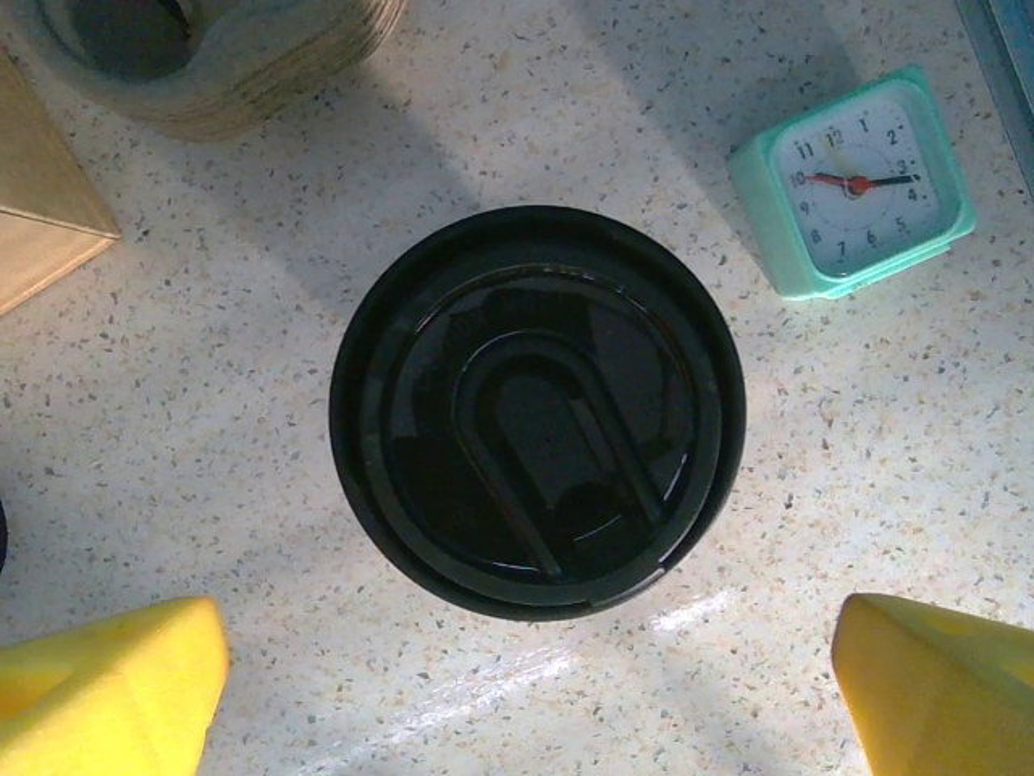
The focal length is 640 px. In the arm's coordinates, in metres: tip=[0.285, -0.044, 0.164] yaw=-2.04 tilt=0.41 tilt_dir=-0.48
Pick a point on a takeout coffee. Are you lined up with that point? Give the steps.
Takeout coffee: at (537, 408)
Going straight down, the gripper lands at: (527, 566)
Error right in the picture ≈ 0.003 m
Error up in the picture ≈ 0.030 m
Picture right, in the arm's axes = (cos(yaw), sin(yaw)) = (cos(-2.04), sin(-2.04)) = (-0.452, -0.892)
Picture up, in the arm's axes = (-sin(yaw), cos(yaw)) = (0.892, -0.452)
Move = error right · picture right + error up · picture up = 0.003 · (-0.452, -0.892) + 0.030 · (0.892, -0.452) = (0.025, -0.016) m
Goal = tip + move = (0.285, -0.044) + (0.025, -0.016) = (0.310, -0.060) m
Distance to move = √(0.025² + (-0.016)²) = 0.030 m
Lined up (within 0.02 m)? 0.030 ≥ 0.02, so no
